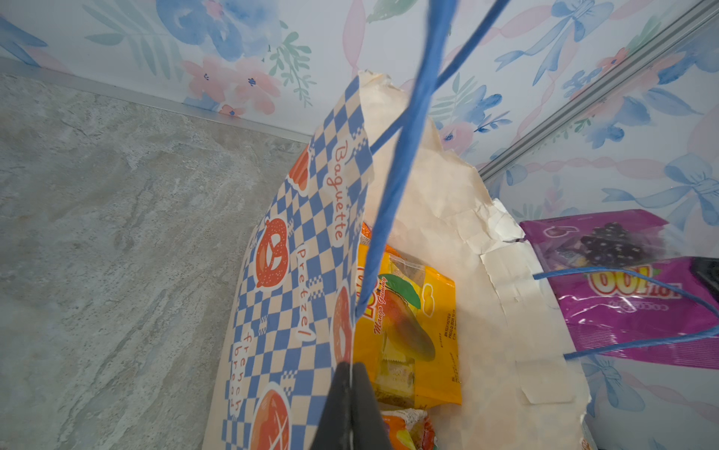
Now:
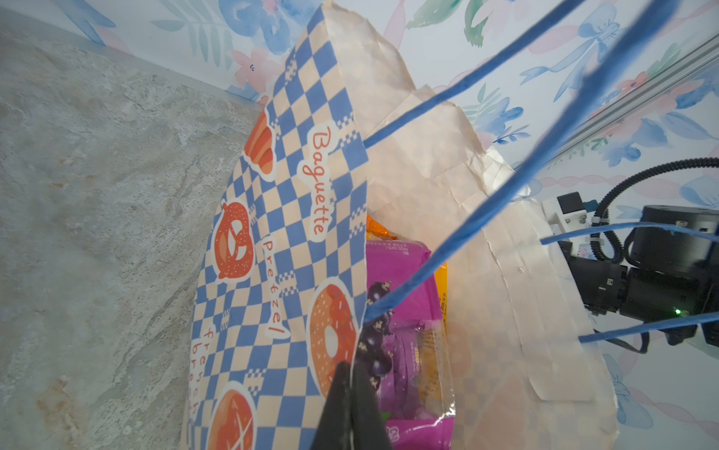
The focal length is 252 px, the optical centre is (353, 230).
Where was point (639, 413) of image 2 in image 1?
[631, 396]
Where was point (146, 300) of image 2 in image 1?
[95, 345]
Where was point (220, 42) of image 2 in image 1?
[166, 53]
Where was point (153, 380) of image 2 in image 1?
[105, 433]
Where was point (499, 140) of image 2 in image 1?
[480, 128]
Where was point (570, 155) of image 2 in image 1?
[554, 139]
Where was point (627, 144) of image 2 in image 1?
[610, 124]
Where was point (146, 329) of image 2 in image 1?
[95, 377]
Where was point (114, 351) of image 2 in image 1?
[58, 407]
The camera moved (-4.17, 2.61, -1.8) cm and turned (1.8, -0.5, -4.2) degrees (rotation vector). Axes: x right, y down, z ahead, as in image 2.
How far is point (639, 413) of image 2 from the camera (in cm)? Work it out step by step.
In image 1: (631, 396)
Lens distortion: small, but non-square pixels can throw off triangulation
Depth ≈ 56.9 cm
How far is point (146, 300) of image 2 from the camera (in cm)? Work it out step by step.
In image 1: (95, 345)
Lens distortion: small
With the camera's turn undone = (95, 345) rotated by (-1.8, 0.5, 4.2) degrees = (88, 334)
Parallax in x = 88 - 146 = -58 px
Pixels from centre = 88 - 353 = -265 px
Depth = (focal length · move right - pixels from centre · move ahead) / parallax = (252 · (-4.17) - (-265) · (-1.8)) / (-58) = (-1050.84 - 477) / (-58) = -1527.84 / (-58) = 26.3 cm
